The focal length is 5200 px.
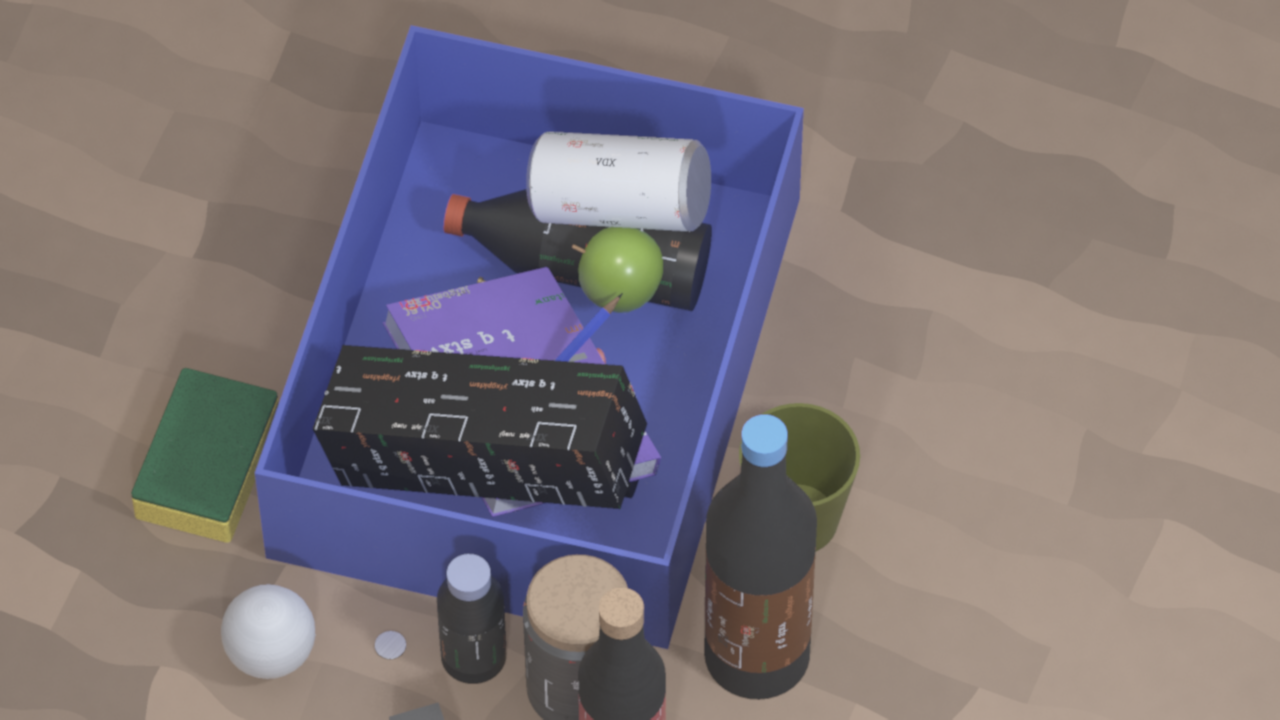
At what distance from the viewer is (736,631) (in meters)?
3.62

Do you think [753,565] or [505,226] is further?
[505,226]

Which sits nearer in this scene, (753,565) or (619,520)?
(753,565)

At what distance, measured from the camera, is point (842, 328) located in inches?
151.89

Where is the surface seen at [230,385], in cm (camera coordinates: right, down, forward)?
(-29.9, 1.9, 379.2)

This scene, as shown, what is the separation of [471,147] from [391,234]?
98 millimetres

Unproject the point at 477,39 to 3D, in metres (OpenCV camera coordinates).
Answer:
(-0.120, -0.238, 3.852)

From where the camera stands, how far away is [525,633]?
3607 millimetres

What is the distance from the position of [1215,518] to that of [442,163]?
2.121 feet

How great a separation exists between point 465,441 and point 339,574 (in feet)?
0.63

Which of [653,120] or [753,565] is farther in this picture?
[653,120]

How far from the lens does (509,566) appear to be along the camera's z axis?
367.1 centimetres

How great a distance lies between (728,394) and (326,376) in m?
0.30

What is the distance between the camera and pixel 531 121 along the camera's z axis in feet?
12.85

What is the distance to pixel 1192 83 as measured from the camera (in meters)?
3.98

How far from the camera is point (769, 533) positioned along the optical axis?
351.8cm

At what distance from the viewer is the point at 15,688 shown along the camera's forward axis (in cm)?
369.9
